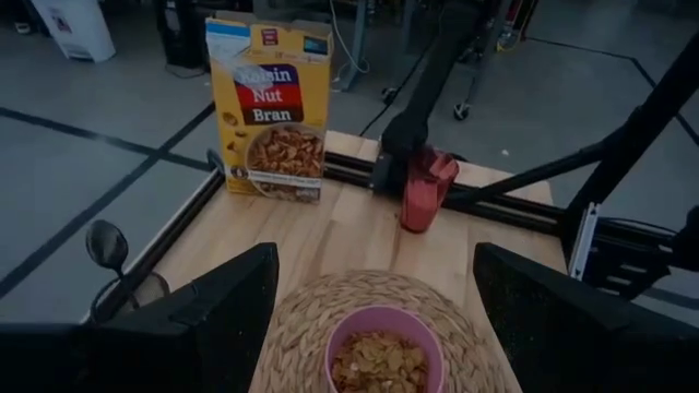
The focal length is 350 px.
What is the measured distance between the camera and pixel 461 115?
109.56 inches

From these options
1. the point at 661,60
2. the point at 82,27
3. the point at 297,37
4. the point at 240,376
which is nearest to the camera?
the point at 240,376

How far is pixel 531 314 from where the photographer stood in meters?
0.080

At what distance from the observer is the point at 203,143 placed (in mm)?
2357

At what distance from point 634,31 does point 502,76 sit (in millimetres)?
3026

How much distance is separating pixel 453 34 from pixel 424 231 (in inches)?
14.97

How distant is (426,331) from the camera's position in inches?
19.09

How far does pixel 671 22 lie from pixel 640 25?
48.4 centimetres

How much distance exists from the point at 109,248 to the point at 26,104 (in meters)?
2.885

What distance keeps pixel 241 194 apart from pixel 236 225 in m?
0.086

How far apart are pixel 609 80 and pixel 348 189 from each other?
13.834ft

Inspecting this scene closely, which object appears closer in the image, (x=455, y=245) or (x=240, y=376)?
(x=240, y=376)

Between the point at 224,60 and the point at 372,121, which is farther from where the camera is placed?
the point at 372,121

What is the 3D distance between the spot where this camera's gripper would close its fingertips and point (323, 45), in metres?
0.523

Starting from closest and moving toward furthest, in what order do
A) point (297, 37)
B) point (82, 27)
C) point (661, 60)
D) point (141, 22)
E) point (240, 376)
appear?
point (240, 376) < point (297, 37) < point (82, 27) < point (141, 22) < point (661, 60)

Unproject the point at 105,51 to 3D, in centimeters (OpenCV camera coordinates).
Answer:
(-211.4, -126.5, 299.8)

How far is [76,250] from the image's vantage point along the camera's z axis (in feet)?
5.376

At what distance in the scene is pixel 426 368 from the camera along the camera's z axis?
46.8 centimetres

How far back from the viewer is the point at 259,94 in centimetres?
61.4

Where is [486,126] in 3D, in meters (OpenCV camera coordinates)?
(1.058, -0.576, 2.770)

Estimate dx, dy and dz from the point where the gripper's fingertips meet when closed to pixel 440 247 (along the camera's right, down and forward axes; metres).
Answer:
(0.166, 0.076, 0.594)

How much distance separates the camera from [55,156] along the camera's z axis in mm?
2106

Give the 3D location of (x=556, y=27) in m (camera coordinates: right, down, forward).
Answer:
(2.807, -2.354, 4.798)

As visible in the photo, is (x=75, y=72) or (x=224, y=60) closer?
(x=224, y=60)

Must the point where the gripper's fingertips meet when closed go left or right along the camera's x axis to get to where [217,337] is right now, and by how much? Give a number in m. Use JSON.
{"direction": "left", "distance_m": 0.035}

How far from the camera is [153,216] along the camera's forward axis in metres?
1.844

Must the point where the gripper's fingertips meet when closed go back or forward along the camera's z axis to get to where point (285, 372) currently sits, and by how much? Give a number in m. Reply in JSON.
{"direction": "forward", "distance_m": 0.384}
